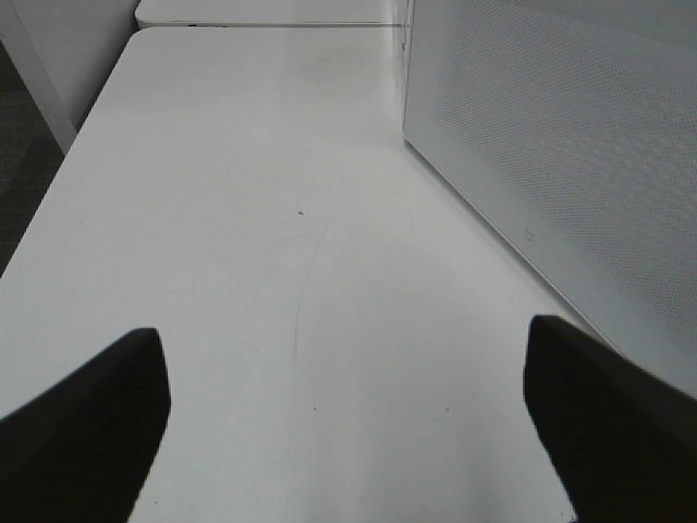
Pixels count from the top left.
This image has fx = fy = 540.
Question: camera to the surface at (230, 369) distance pls
Round it.
Answer: 39 cm

Question: Find the distance between the surface at (567, 94) and the camera. Round it.
Answer: 34 cm

Question: Taking the surface at (370, 270) as the reference, how far behind it is the surface at (69, 86) in depth? Round it.
Answer: 14 cm

Question: Depth estimate for the surface at (415, 192), please. Round it.
Answer: 51 cm

Question: what is distance of the surface at (295, 252) to the camera
Round it.
Answer: 46 cm

Question: Please report the distance between the lens and the surface at (319, 81). Round it.
Answer: 63 cm

Question: Please give distance of the surface at (567, 94) from the surface at (415, 192). Round it.
Answer: 19 cm

